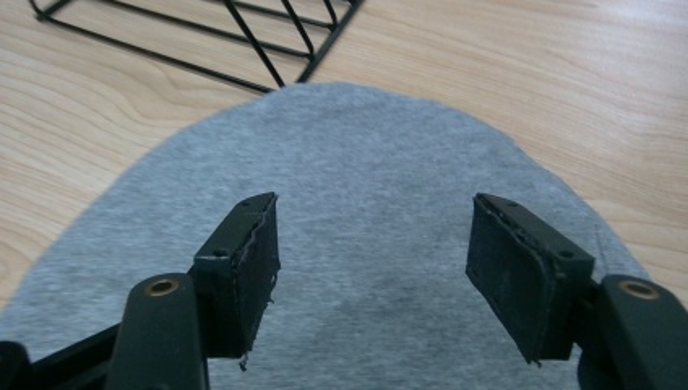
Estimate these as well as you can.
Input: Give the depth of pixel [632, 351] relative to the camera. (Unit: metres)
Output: 0.049
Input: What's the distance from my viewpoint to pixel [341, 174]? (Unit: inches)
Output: 6.4
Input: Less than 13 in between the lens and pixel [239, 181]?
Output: Yes
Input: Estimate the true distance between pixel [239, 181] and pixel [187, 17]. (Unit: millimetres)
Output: 143
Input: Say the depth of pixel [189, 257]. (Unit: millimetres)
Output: 144
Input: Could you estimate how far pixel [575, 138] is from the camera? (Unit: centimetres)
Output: 17.6
